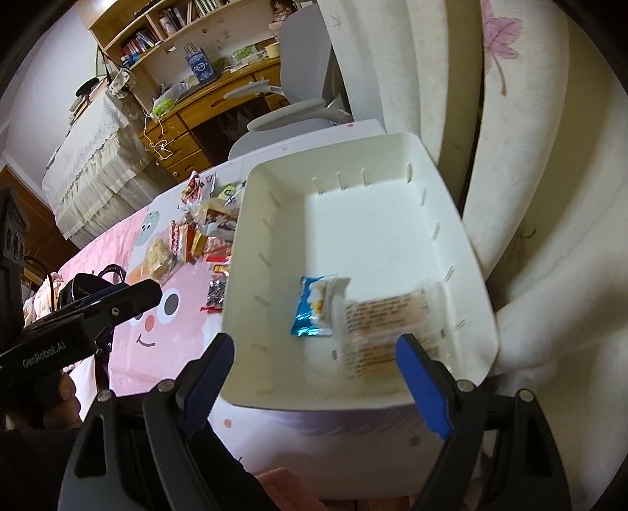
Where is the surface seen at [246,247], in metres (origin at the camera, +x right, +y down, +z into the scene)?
(-0.084, -0.028, 0.283)

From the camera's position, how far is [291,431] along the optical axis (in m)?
0.23

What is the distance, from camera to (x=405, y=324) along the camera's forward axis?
0.21 meters

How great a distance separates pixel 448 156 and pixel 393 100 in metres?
0.13

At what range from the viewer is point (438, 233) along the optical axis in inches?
10.52

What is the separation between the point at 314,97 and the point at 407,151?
56.8cm

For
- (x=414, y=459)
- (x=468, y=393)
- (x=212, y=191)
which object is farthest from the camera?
(x=212, y=191)

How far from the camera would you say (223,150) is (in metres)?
1.47

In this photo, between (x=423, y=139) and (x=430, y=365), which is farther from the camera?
(x=423, y=139)

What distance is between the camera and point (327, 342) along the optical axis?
0.27 m

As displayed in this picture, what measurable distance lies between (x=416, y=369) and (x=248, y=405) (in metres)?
0.15

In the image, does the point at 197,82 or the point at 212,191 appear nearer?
the point at 212,191

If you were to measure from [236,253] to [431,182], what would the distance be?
244 millimetres

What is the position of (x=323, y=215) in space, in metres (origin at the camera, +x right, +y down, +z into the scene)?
(0.012, -0.082, 0.354)

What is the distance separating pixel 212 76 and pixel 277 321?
163.1 centimetres

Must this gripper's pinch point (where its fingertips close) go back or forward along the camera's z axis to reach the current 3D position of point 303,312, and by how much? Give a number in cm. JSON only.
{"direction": "forward", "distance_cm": 14.3}

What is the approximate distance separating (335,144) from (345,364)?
277mm

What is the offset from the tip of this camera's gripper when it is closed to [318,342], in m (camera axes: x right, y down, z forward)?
(0.002, 0.047, 0.143)

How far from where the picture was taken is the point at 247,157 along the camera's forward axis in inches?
20.02

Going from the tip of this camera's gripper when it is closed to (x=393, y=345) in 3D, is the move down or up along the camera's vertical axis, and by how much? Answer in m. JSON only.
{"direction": "down", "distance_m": 0.032}

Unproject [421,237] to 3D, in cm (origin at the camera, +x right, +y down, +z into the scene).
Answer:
(14.0, -4.3, 29.3)

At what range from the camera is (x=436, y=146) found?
22.1 cm

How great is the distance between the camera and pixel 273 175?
343 mm

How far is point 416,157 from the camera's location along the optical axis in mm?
285

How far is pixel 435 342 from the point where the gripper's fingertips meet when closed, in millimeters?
137

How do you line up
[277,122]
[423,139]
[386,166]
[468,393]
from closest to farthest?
[468,393]
[423,139]
[386,166]
[277,122]

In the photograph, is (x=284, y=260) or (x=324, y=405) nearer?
(x=324, y=405)
